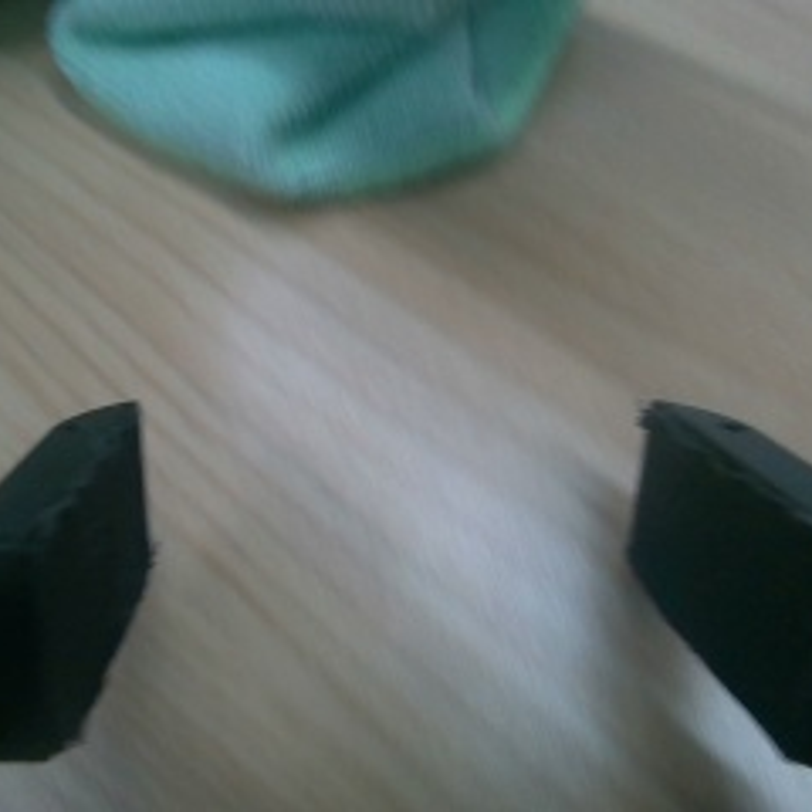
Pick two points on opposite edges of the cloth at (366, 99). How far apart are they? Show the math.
Real size ~ 9.5 cm
Endpoints: (89, 99), (536, 99)
Size in pixels = 536 - 89 = 447 px
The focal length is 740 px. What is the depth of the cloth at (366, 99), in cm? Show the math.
Depth = focal length * real size / size in pixels = 740 * 9.5 / 447 = 15.7 cm
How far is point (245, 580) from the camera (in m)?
0.11
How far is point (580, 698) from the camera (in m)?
0.10
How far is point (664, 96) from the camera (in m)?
0.15
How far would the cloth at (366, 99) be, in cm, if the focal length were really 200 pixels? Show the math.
Depth = focal length * real size / size in pixels = 200 * 9.5 / 447 = 4.3 cm
